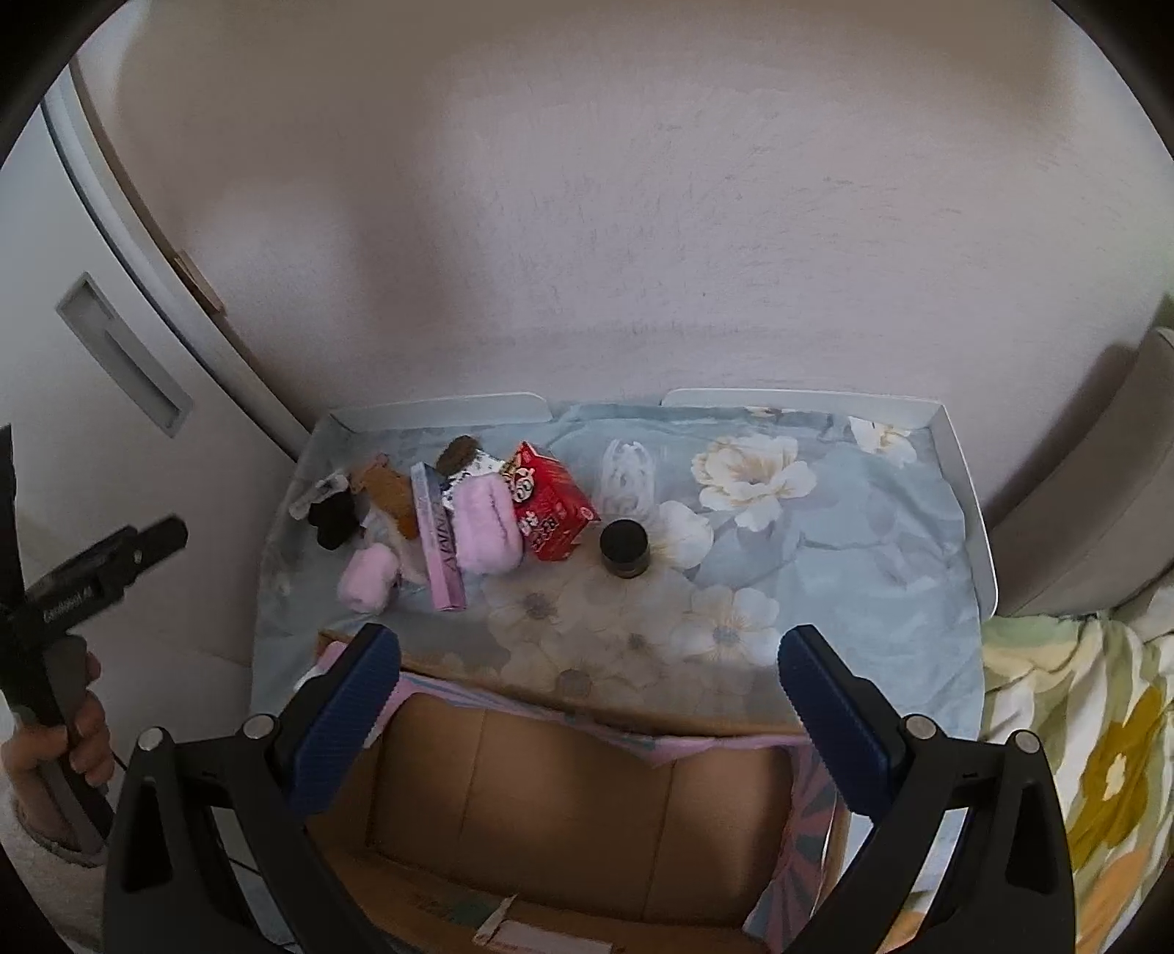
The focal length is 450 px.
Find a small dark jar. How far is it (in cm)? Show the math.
Position in the image: (624, 548)
Endpoints: (620, 520), (630, 579)
Size in pixels = sqrt((630 - 620)^2 + (579 - 520)^2) = 60 px
True size: about 4.3 cm
Distance from the camera = focal length * true size / size in pixels = 450 * 4.3 / 60 = 32.2 cm
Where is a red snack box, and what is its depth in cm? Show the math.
Position in the image: (551, 501)
Endpoints: (517, 520), (573, 479)
Size in pixels = sqrt((573 - 517)^2 + (520 - 479)^2) = 69 px
True size: about 5.3 cm
Distance from the camera = focal length * true size / size in pixels = 450 * 5.3 / 69 = 34.6 cm
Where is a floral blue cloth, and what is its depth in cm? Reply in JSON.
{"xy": [808, 558], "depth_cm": 30.4}
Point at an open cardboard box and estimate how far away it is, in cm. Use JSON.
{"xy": [579, 799], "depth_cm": 24.6}
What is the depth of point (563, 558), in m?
0.344
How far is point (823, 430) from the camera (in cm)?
35.1
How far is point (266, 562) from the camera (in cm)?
36.5
